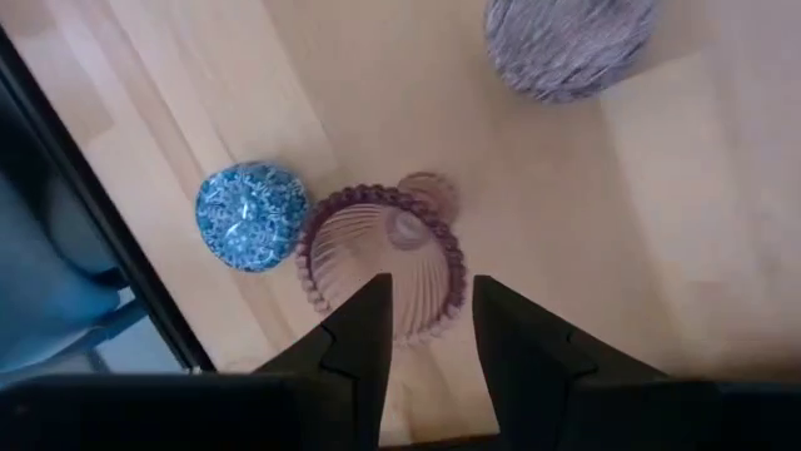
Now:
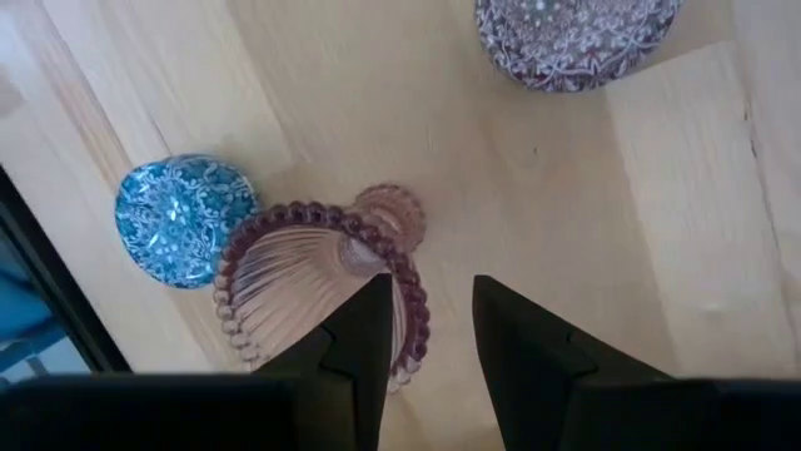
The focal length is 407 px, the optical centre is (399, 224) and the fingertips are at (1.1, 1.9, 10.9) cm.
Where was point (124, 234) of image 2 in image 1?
[202, 229]
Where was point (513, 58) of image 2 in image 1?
[517, 76]
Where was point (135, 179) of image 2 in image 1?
[211, 183]
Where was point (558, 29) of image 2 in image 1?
[552, 52]
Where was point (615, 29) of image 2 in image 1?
[598, 51]
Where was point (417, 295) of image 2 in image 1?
[455, 256]
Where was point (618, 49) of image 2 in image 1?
[601, 68]
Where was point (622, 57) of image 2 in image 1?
[603, 74]
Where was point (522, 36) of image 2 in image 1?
[523, 59]
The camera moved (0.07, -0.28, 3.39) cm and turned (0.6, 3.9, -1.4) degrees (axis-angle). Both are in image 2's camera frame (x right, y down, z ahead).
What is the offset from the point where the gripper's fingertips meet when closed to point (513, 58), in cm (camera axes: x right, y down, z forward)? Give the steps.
Match in image 1: (517, 76)
Lens distortion: small
Corrected for the turn = (517, 76) rotated by (-0.6, -3.9, 1.4) degrees = (491, 86)
Parallax in y = 86 - 58 = 28 px
Pixels from centre = 86 - 224 = -138 px
Depth = (focal length × move down - pixels from centre × move ahead) / parallax = (407 × (-0.28) - (-138) × 3.39) / 28 = (-113.96 - (-467.82)) / 28 = 353.86 / 28 = 12.6 cm
Right of the camera = (x - centre x) × depth / focal length = (513 - 399) × 12.6 / 407 = 3.5 cm
Down from the camera = (y - centre y) × depth / focal length = (58 - 224) × 12.6 / 407 = -5.1 cm
Offset = (right, down, depth) - fingertips = (3.5, -5.1, 12.6) - (1.1, 1.9, 10.9) = (2.4, -7.0, 1.7) cm
If I closed now, would that point be between the fingertips? no
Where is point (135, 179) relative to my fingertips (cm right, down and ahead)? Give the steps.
Match in image 1: (211, 183)
Lens distortion: small
Corrected for the turn = (211, 183) rotated by (-0.6, -3.9, 1.4) degrees = (178, 181)
Parallax in x = 178 - 135 = 43 px
Pixels from centre = 178 - 399 = -221 px
Depth = (focal length × move right - pixels from centre × move ahead) / parallax = (407 × 0.07 - (-221) × 3.39) / 43 = (28.49 - (-749.19)) / 43 = 777.68 / 43 = 18.1 cm
Right of the camera ≈ -11.9 cm
Down from the camera ≈ -2.0 cm
Offset = (right, down, depth) - fingertips = (-11.9, -2.0, 18.1) - (1.1, 1.9, 10.9) = (-13.0, -3.9, 7.2) cm
If I closed now, would that point be between the fingertips? no
